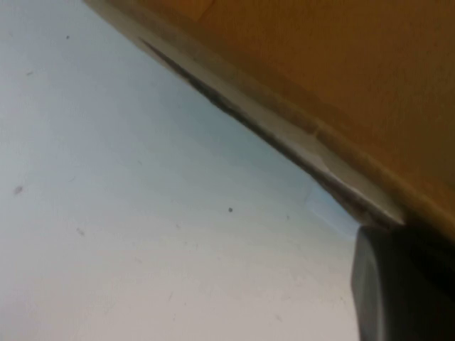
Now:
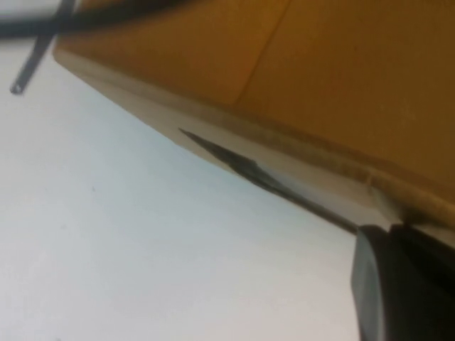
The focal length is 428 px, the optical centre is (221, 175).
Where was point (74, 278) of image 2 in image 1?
[40, 133]
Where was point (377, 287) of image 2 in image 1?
on the gripper
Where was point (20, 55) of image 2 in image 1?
out of view
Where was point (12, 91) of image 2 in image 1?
out of view
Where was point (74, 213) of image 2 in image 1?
[41, 66]
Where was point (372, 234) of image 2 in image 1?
on the gripper
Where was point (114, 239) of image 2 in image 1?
[87, 96]
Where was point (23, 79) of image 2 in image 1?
out of view
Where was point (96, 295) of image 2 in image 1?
[65, 151]
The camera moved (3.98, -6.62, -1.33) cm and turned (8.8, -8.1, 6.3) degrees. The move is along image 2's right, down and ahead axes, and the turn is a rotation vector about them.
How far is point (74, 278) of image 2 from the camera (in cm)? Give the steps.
In image 1: (40, 133)
Lens distortion: small
With the camera's turn undone = (40, 133) rotated by (-8.8, 8.1, -6.3) degrees = (108, 215)
Disparity in y = 215 − 278 = -63 px
Pixels from centre = 215 − 175 = 40 px
Depth = (focal length × move down − pixels from centre × move ahead) / disparity = (428 × (-6.62) − 40 × (-1.33)) / (-63) = (-2833.36 − (-53.2)) / (-63) = -2780.16 / (-63) = 44.1 cm
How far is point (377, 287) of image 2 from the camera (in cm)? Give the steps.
In image 1: it moves with the camera, so can't triangulate
Depth by eye ≈ 9.4 cm
